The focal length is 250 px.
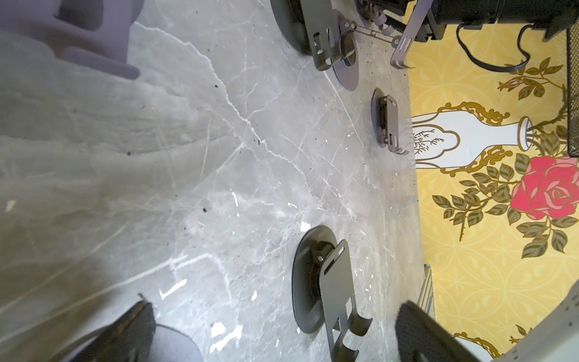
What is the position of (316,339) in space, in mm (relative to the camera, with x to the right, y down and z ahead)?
(22, 129, 225)

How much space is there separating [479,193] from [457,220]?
78 millimetres

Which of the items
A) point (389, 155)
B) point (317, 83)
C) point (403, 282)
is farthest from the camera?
point (403, 282)

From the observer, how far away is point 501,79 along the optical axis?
551 mm

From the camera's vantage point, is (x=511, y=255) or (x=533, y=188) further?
(x=511, y=255)

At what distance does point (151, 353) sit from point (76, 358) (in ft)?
0.165

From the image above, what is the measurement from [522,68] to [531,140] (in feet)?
0.449

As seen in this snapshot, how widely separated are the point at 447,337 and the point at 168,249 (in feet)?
0.367

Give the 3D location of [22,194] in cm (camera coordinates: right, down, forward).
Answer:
(-8.9, 0.4, 7.6)

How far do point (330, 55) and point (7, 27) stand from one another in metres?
0.213

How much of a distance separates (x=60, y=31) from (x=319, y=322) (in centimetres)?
24.3

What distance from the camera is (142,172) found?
0.108 m

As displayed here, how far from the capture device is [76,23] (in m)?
0.077

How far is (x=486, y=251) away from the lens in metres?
0.636

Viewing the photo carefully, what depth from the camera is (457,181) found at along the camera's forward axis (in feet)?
2.077

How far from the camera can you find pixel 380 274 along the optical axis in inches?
14.76

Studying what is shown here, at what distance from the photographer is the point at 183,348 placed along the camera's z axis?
0.121 metres

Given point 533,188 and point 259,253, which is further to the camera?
point 533,188

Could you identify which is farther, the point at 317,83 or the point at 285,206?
the point at 317,83

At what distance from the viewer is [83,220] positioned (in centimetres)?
9.0

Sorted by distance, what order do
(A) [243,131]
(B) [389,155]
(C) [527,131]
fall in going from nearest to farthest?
(A) [243,131] < (B) [389,155] < (C) [527,131]

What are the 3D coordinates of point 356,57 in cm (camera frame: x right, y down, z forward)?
(8.2, -14.6, 31.9)

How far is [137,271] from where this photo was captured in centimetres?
10.5
